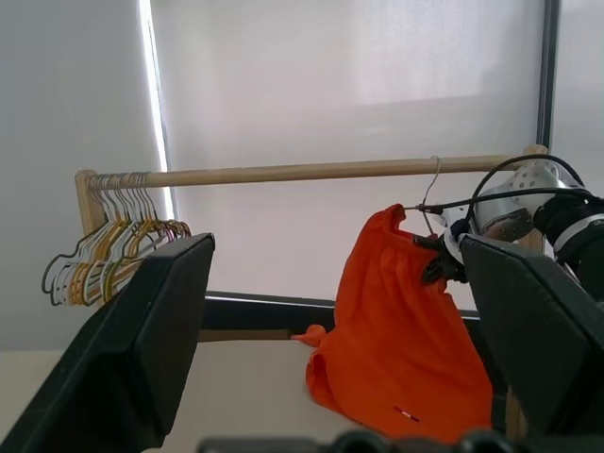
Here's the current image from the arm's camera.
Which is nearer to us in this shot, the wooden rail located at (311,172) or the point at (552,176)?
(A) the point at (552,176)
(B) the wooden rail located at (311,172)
A
